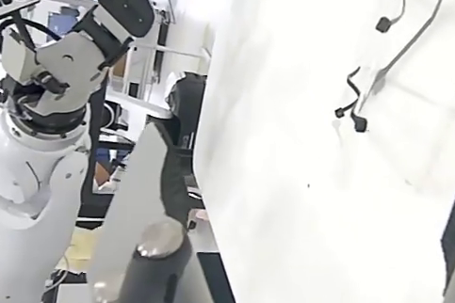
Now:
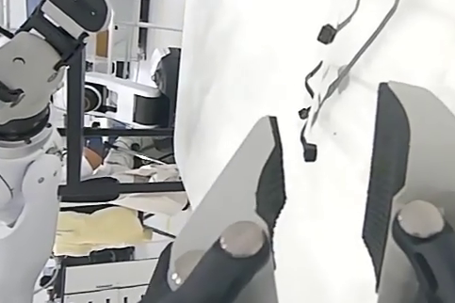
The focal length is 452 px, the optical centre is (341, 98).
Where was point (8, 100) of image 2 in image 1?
[55, 92]
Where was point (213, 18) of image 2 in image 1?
[246, 34]
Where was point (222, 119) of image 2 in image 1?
[249, 128]
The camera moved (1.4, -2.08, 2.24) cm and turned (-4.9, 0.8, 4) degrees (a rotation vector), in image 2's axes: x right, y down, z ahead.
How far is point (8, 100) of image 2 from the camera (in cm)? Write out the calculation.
In image 1: (55, 92)
Lens distortion: too large to triangulate
Estimated depth: about 35.4 cm
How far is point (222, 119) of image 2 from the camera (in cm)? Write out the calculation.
In image 1: (249, 128)
Lens distortion: small
With the camera's turn undone = (249, 128) rotated by (4.9, -0.8, -4) degrees = (244, 96)
Parallax in y = 96 - 119 = -23 px
Pixels from centre = 96 - 98 = -2 px
Depth = (focal length * move down - pixels from centre * move ahead) / parallax = (452 * (-2.08) - (-2) * 2.24) / (-23) = (-940.16 - (-4.48)) / (-23) = -935.68 / (-23) = 40.7 cm
